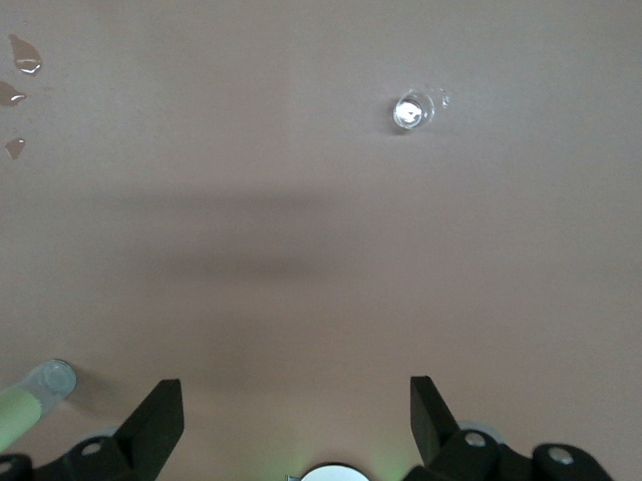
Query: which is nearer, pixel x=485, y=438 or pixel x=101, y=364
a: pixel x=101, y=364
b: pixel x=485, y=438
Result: b
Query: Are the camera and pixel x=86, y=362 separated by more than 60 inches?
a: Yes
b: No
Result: b
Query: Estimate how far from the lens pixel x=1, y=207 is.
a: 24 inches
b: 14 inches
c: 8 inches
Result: a
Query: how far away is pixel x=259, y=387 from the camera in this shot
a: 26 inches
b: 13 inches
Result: a
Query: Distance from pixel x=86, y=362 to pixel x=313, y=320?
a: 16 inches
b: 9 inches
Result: a
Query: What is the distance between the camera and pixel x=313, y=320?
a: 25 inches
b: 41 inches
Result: a
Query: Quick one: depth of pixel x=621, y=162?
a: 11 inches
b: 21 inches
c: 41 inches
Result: b
